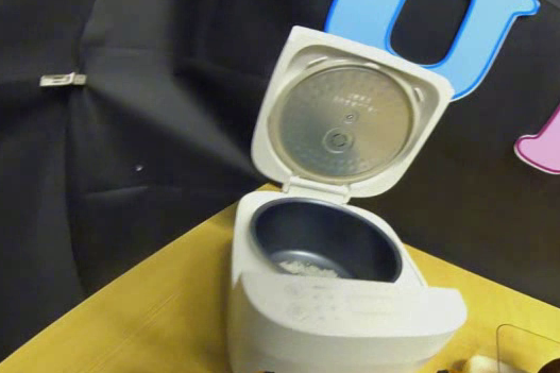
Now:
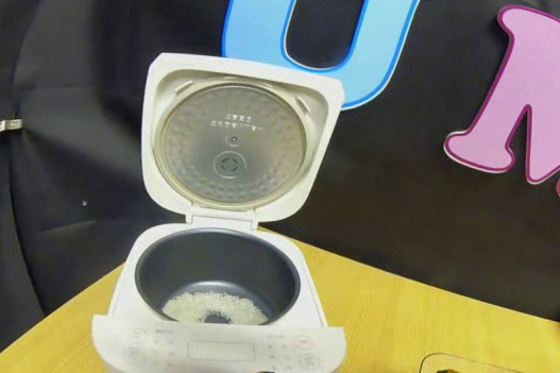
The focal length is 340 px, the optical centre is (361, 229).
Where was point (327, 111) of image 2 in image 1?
[437, 103]
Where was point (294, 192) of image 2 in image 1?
[388, 173]
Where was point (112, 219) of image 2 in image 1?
[166, 186]
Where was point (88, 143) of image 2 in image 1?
[155, 108]
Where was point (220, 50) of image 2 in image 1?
[321, 33]
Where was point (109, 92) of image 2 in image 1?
[186, 60]
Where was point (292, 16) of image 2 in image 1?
[399, 14]
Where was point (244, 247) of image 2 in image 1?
[344, 218]
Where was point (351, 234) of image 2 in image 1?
[420, 217]
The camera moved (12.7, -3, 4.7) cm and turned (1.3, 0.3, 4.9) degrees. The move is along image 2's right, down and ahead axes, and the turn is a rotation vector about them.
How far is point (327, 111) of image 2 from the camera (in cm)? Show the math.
Match in image 1: (437, 103)
Lens distortion: too large to triangulate
Depth ≈ 38.8 cm
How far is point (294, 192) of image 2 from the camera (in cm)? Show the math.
Match in image 1: (388, 173)
Lens distortion: too large to triangulate
Depth ≈ 46.4 cm
